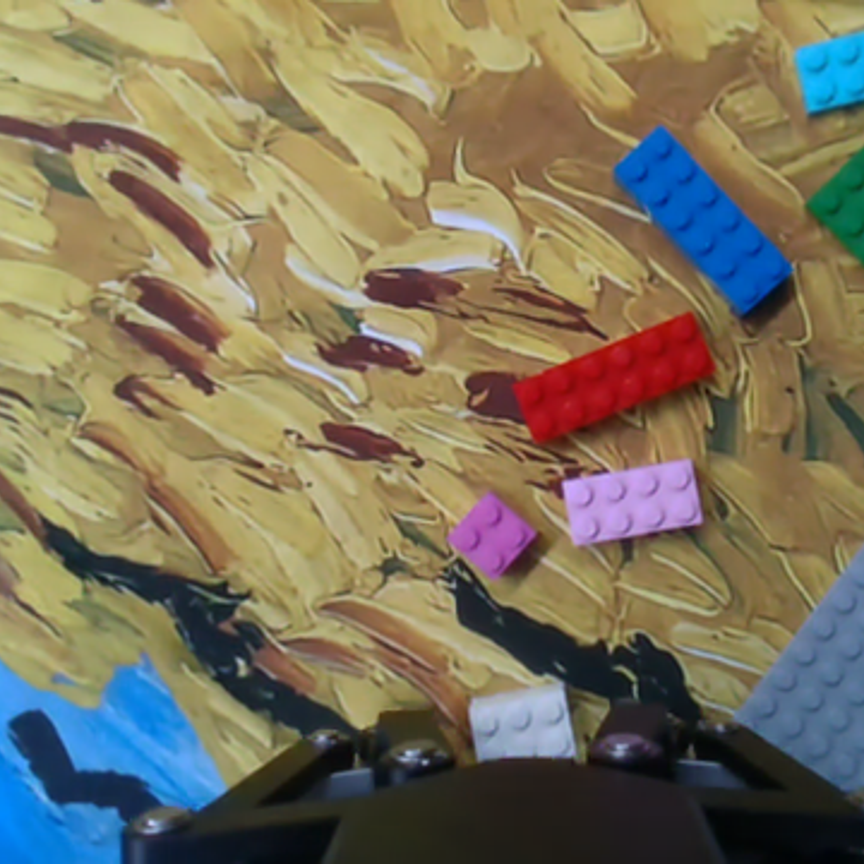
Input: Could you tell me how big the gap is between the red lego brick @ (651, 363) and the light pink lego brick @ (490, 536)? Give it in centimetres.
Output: 1.7 cm
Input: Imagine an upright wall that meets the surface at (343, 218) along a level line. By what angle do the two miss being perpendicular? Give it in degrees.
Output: 0°
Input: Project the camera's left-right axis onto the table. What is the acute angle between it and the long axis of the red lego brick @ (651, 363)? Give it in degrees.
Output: 22°
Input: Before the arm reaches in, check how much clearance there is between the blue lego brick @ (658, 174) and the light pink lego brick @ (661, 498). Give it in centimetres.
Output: 3.8 cm
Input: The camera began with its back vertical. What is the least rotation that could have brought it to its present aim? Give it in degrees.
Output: 82°
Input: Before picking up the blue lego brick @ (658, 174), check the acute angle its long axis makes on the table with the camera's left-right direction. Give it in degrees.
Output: 48°
